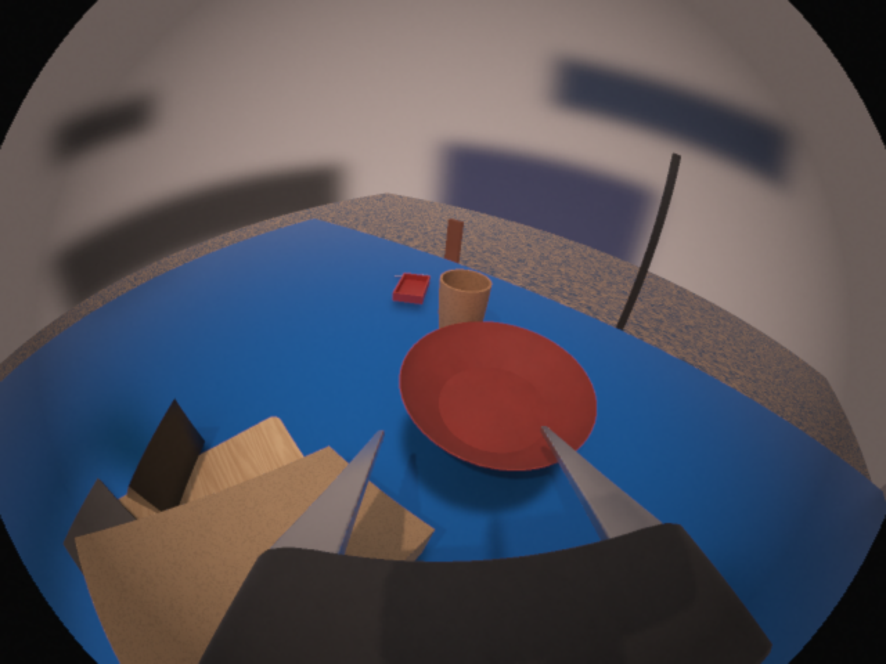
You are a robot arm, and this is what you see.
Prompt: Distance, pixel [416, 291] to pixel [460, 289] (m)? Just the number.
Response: 0.10

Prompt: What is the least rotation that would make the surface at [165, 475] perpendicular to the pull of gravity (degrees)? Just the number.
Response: 90

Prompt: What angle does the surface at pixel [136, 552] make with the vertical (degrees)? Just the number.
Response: 66

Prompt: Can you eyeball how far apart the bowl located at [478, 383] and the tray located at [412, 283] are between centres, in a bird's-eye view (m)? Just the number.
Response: 0.23

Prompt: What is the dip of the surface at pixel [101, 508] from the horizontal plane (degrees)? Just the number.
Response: 0

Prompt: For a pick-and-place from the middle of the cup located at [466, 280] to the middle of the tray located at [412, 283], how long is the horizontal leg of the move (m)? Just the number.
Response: 0.12

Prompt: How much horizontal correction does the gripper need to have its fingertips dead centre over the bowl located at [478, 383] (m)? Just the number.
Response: 0.08

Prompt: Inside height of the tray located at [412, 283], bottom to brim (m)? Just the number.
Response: 0.01

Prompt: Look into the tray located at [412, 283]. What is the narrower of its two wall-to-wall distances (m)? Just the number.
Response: 0.04

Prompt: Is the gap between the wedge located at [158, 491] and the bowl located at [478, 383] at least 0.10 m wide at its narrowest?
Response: Yes

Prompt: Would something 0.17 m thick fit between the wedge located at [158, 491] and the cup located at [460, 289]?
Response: Yes

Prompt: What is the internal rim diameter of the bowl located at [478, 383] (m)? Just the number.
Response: 0.16

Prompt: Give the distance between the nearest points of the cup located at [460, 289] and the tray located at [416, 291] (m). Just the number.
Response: 0.06

